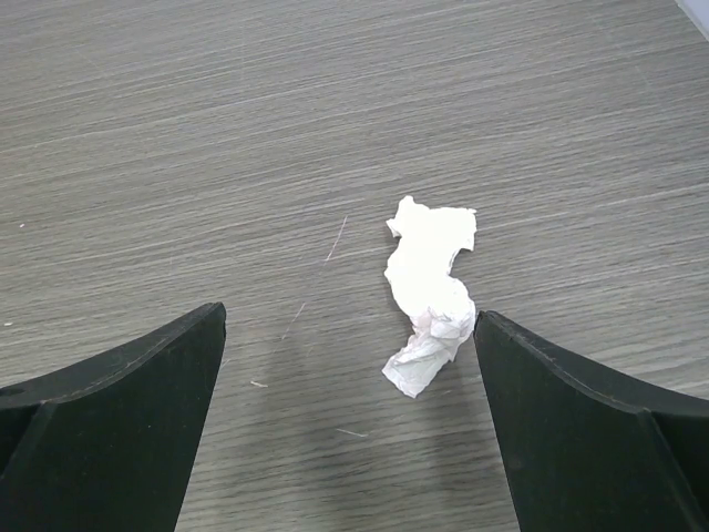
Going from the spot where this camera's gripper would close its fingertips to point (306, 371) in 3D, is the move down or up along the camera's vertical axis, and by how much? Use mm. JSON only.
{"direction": "down", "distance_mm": 30}

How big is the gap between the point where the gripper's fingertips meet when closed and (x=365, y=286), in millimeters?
62

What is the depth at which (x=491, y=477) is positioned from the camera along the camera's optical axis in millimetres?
166

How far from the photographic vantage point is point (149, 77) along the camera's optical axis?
30.4cm

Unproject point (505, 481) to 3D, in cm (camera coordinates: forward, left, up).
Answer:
(16.5, -5.7, -8.3)

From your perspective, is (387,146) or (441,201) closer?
(441,201)

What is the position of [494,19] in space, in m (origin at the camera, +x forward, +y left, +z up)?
(0.289, -0.093, 0.165)

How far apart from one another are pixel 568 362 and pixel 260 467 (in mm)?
134

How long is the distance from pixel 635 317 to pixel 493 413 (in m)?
0.10

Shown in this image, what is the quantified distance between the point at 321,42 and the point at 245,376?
0.23 meters

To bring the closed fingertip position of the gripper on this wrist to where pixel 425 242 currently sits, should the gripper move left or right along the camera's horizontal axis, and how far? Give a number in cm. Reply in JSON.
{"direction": "right", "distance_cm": 3.5}

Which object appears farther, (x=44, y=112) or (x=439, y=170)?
(x=44, y=112)

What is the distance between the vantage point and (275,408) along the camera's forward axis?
0.19m

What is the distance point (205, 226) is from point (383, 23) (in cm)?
18.9

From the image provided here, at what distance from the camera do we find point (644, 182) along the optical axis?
21.8 centimetres

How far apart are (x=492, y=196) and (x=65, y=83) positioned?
31.0 cm

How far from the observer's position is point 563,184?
223 millimetres

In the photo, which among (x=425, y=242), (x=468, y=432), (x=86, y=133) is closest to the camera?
(x=468, y=432)

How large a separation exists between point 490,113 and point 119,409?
0.24 meters

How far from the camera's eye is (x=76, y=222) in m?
0.25

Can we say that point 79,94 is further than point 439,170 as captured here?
Yes

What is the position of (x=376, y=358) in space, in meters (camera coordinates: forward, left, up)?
(0.193, -0.009, -0.041)

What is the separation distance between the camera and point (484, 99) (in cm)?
25.6

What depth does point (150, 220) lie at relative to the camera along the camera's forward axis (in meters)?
0.24

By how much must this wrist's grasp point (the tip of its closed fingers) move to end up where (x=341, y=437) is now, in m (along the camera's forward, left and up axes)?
(0.030, 0.003, -0.053)

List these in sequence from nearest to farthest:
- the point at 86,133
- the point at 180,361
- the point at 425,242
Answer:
the point at 180,361 < the point at 425,242 < the point at 86,133

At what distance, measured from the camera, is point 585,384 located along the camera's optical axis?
8.4cm
